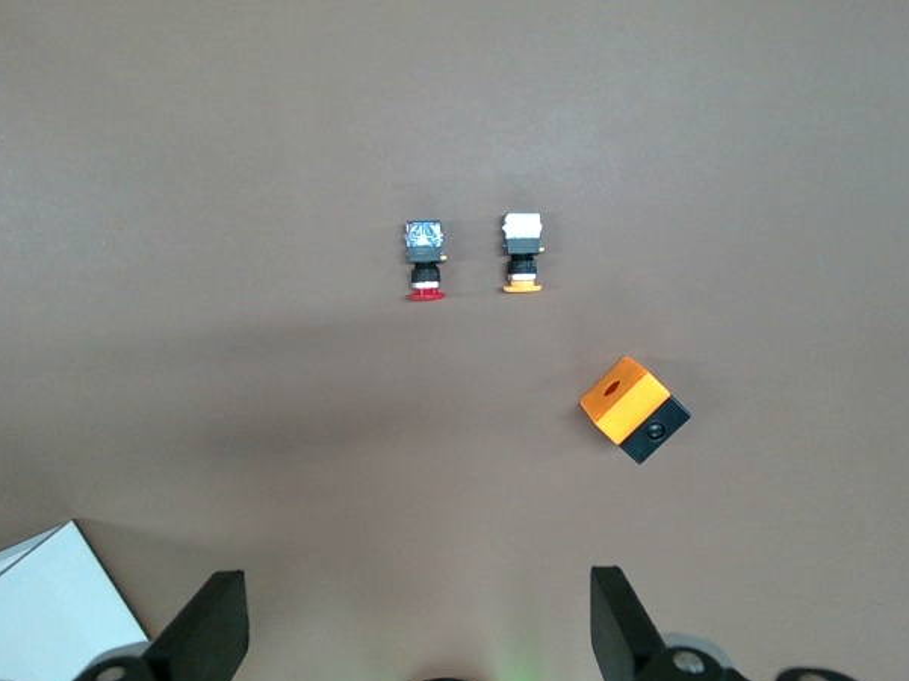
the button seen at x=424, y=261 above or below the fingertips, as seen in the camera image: Above
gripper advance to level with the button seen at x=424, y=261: 43 centimeters
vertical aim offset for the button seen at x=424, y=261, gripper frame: Up 11 centimeters
